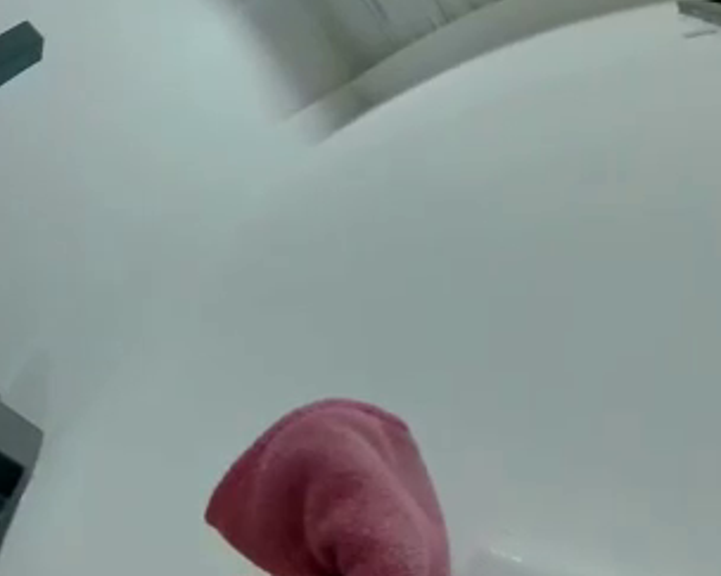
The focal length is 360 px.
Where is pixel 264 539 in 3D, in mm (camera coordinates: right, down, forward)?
(-32, 75, 89)

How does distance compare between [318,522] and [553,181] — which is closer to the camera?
[318,522]

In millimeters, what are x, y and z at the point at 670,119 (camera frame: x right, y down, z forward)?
(257, -167, 249)

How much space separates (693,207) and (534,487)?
0.19m

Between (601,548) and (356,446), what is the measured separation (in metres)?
0.08

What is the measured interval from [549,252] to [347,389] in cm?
14.5

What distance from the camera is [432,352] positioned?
18.7 cm

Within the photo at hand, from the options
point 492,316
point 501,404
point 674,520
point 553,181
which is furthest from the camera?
point 553,181

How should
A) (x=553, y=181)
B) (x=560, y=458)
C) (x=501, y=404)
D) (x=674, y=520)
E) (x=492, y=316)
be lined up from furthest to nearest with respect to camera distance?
(x=553, y=181), (x=492, y=316), (x=501, y=404), (x=560, y=458), (x=674, y=520)

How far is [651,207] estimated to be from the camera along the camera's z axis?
18.0 cm

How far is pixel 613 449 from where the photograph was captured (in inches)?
3.81

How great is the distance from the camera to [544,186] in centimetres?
26.0

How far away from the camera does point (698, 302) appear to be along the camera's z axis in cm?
11.9

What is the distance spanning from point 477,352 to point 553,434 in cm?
6.2

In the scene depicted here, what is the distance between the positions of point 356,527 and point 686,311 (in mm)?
159

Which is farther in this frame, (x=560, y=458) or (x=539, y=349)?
(x=539, y=349)

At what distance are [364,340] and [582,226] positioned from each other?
0.507 ft

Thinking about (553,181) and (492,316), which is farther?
(553,181)

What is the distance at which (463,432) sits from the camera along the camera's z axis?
13.7cm

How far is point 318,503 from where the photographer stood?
0.09 meters

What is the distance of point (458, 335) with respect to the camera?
18.6cm

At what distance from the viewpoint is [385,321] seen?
0.767ft

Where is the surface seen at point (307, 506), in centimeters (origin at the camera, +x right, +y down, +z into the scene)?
(-1.6, 6.1, 8.7)
